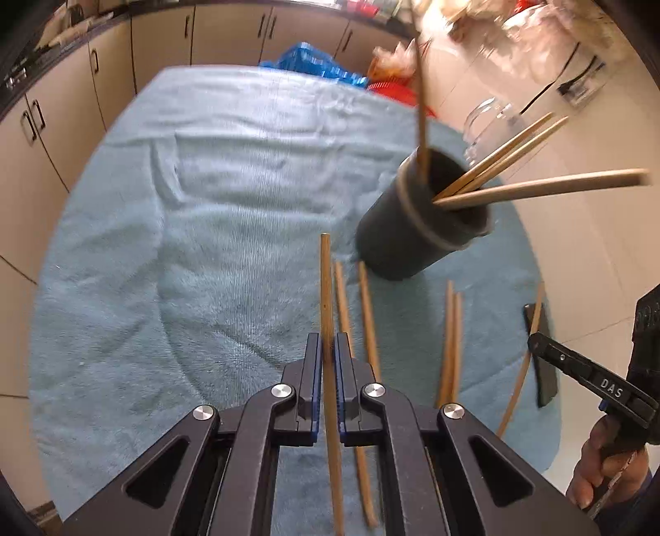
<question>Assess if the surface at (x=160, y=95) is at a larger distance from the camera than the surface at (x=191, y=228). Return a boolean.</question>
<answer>True</answer>
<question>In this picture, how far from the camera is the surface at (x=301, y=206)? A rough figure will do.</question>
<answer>About 232 mm</answer>
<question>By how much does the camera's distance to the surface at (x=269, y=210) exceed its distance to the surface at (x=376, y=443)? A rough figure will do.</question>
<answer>About 153 mm</answer>
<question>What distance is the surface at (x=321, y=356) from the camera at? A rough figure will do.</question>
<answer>About 105 mm</answer>
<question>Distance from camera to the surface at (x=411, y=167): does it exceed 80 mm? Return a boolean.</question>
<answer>True</answer>
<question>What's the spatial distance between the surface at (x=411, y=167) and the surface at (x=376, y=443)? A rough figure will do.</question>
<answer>About 159 mm</answer>
